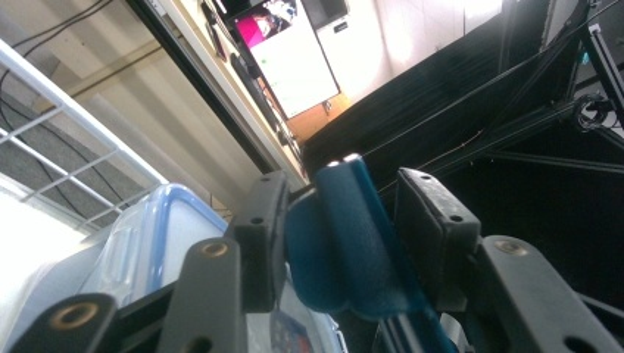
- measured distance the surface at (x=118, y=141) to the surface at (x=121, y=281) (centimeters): 7.9
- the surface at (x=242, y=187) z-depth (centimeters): 178.6
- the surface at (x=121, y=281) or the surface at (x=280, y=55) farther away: surface at (x=280, y=55)
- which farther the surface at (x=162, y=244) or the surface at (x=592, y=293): surface at (x=592, y=293)
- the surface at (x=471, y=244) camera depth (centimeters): 7.5
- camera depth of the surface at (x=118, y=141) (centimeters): 13.6
